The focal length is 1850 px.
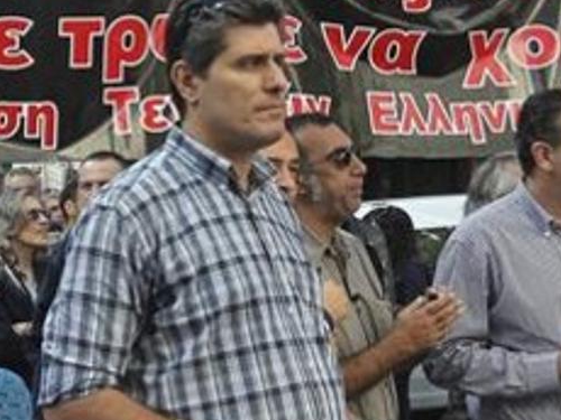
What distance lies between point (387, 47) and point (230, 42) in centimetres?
315

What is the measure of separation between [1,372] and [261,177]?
0.70 metres

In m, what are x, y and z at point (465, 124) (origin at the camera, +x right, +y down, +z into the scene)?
(0.67, -0.31, 6.74)

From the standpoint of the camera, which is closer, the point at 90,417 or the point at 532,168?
the point at 90,417

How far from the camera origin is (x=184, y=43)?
3.40 metres

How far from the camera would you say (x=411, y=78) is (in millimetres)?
6554

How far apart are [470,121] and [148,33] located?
136 centimetres

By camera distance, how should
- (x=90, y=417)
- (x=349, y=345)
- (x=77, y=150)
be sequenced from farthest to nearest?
1. (x=77, y=150)
2. (x=349, y=345)
3. (x=90, y=417)

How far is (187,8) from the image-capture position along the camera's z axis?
3.43m

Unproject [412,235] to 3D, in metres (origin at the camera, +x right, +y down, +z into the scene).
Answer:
(0.55, 0.11, 7.66)

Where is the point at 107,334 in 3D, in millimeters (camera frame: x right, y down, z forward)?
(-301, 216, 3227)

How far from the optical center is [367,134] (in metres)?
6.49

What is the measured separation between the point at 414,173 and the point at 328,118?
883cm

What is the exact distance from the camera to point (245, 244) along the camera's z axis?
3332 mm

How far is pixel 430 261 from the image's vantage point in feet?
33.5

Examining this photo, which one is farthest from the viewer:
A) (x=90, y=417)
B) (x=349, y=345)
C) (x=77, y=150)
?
(x=77, y=150)

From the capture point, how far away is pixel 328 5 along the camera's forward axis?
6298 millimetres

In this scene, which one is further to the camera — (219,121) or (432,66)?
(432,66)

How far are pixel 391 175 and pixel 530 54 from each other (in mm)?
7628

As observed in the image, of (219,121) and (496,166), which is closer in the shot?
(219,121)

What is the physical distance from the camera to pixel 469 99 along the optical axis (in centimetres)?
670

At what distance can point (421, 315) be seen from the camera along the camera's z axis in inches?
170

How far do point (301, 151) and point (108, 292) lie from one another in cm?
174
